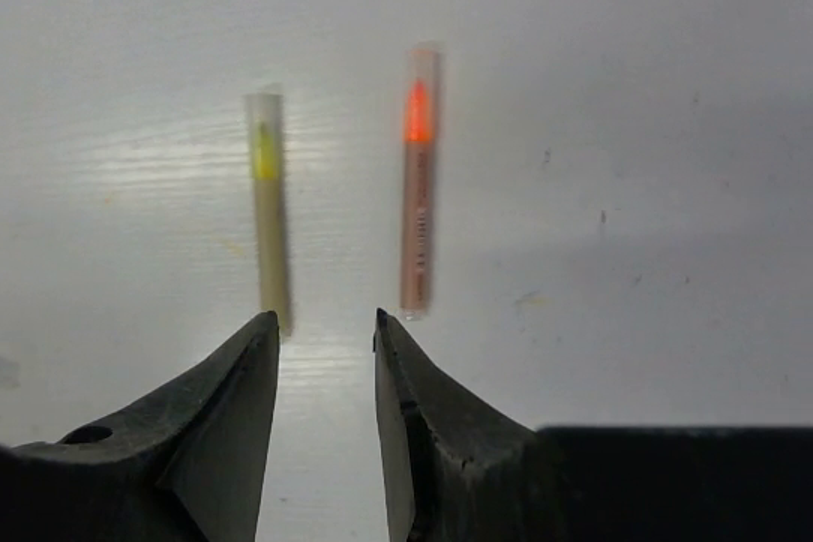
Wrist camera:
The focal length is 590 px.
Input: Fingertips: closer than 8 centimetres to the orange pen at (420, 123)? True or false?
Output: False
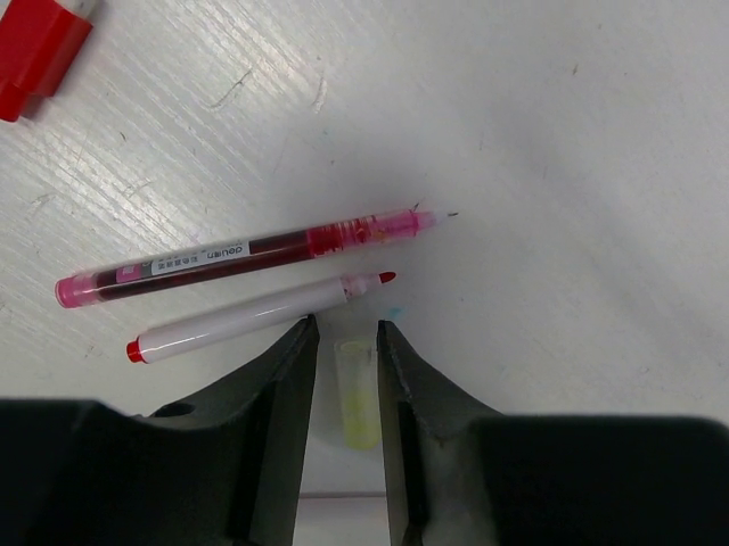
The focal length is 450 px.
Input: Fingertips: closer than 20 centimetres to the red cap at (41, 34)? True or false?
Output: True
